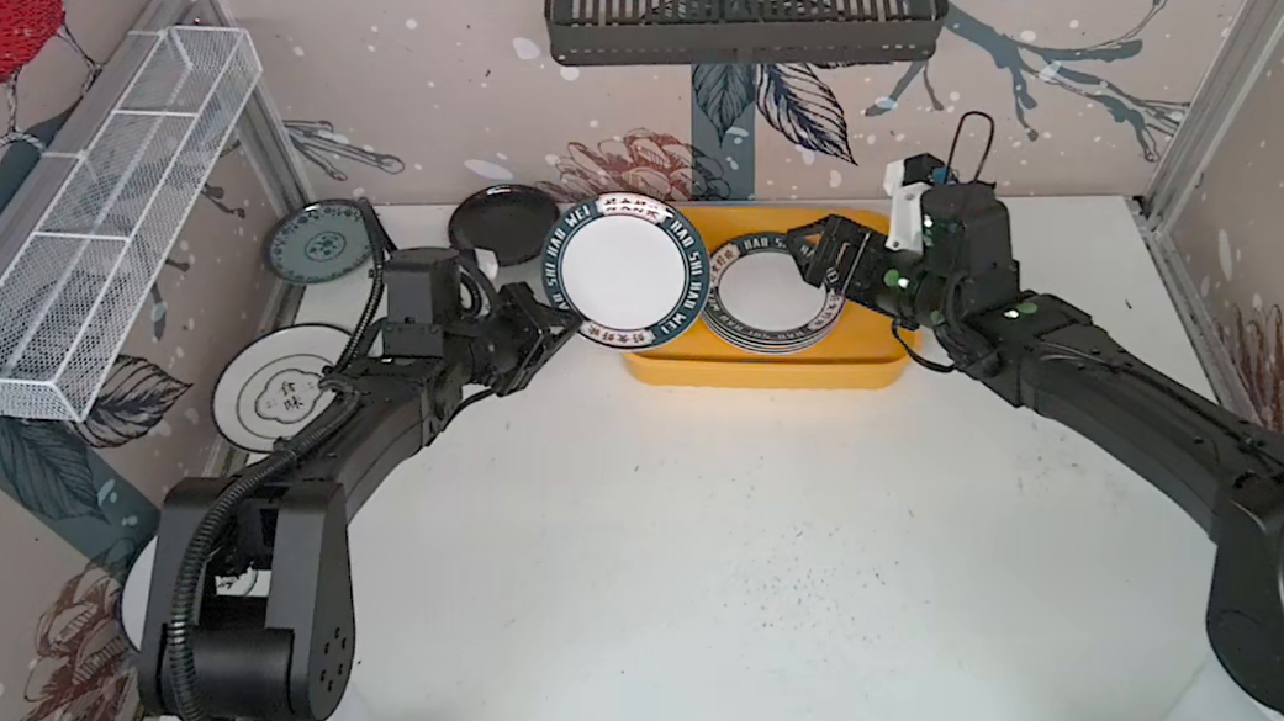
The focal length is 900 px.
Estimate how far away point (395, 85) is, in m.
1.113
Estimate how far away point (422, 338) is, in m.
0.734
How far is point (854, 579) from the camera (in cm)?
89.9
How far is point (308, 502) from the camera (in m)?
0.481
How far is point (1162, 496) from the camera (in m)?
0.553
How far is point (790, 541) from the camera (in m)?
0.922
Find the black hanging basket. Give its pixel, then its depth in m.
(666, 5), 1.067 m
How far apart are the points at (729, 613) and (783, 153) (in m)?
0.608
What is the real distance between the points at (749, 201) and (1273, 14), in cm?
65.3
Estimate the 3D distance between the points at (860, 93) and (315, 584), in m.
0.885
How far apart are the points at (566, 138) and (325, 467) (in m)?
0.726
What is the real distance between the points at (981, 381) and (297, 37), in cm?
87.4
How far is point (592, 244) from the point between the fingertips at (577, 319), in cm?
9.0
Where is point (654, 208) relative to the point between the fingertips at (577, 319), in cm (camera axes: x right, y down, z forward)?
7.6, -11.9, 5.8
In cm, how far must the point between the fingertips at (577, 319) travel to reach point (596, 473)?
18.0
